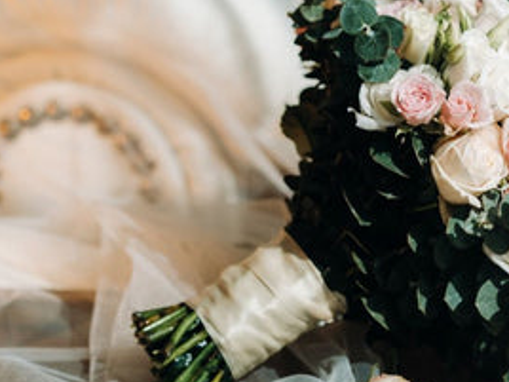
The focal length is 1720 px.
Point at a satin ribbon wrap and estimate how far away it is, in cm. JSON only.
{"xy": [266, 305], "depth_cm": 94.8}
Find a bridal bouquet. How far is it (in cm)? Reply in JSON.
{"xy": [447, 196], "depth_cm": 90.1}
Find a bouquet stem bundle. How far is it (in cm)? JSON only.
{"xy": [183, 354], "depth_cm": 92.4}
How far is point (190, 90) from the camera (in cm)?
124.8
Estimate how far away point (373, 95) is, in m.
0.907
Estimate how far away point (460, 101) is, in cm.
89.9
